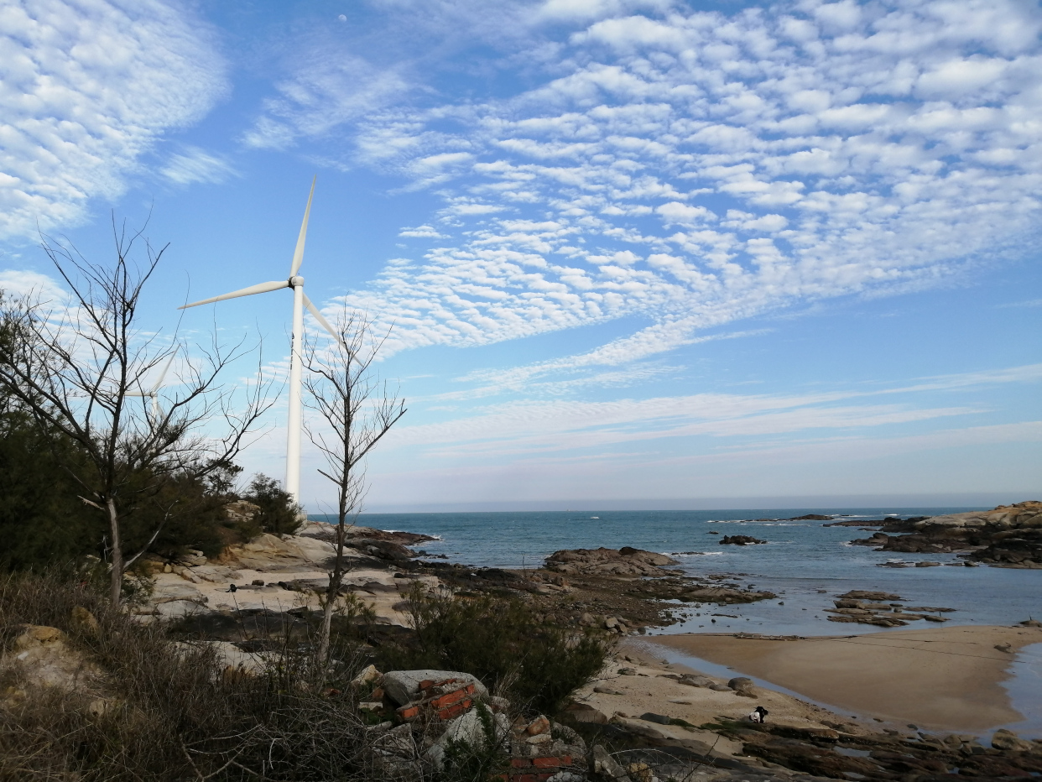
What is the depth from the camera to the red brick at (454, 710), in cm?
680.1
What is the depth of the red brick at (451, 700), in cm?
693.8
